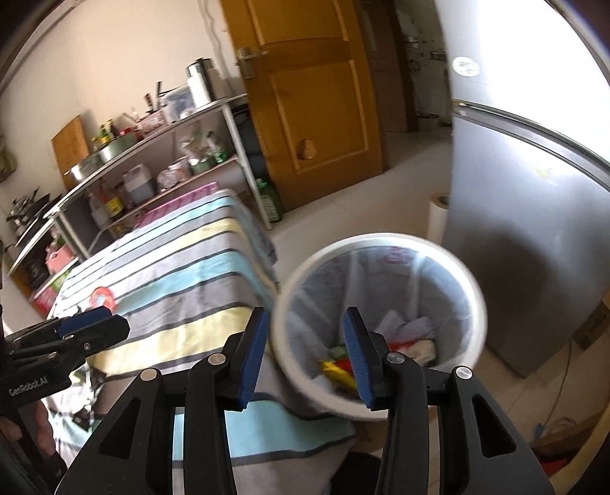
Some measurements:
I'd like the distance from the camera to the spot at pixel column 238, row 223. 0.40 m
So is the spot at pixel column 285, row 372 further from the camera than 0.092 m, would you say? yes
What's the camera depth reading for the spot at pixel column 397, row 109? 2.16 m
